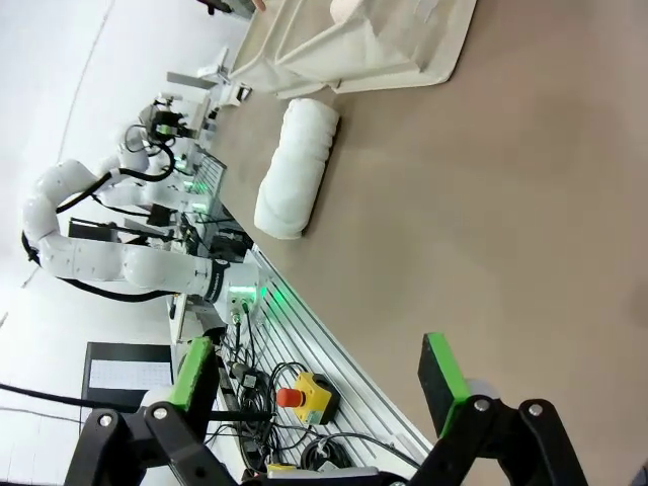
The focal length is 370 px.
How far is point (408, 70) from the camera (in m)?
0.360
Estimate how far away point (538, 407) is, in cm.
8.6
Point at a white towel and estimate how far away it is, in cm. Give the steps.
Location: (297, 166)
Endpoints: (273, 236), (318, 100)
Size in pixels = sqrt((318 - 273)**2 + (236 - 100)**2) = 143 px
Physical size ~ 21.0 cm
Distance = focal length * physical size / size in pixels = 370 * 21.0 / 143 = 54.3 cm
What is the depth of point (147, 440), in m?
0.083
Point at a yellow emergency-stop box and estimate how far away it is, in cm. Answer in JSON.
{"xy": [305, 390], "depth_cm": 64.0}
